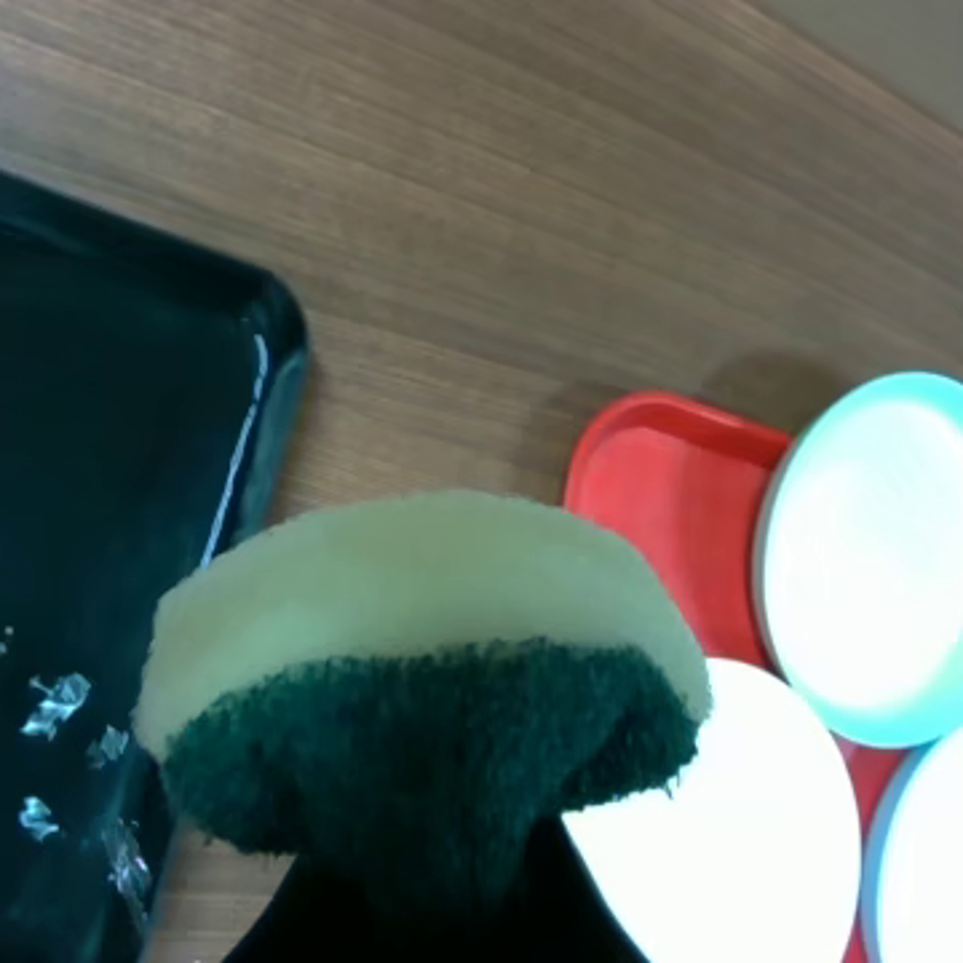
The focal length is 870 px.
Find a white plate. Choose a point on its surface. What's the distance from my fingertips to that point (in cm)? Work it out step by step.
Where the fingertips would meet: pixel (436, 792), depth ≈ 9.5 cm
White plate: pixel (900, 552), depth ≈ 45.1 cm
Ahead = object depth - fingertip depth = 45.1 - 9.5 = 35.6 cm
Right of the fingertips ≈ 23.8 cm
Down from the fingertips ≈ 0.1 cm
Distance = sqrt(ahead^2 + right^2 + down^2) = sqrt(35.6^2 + 23.8^2 + 0.1^2) = 42.8 cm
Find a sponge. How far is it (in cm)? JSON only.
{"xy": [423, 683], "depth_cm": 6.4}
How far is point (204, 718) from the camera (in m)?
0.07
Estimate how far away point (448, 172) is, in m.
0.38
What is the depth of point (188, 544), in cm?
32.0
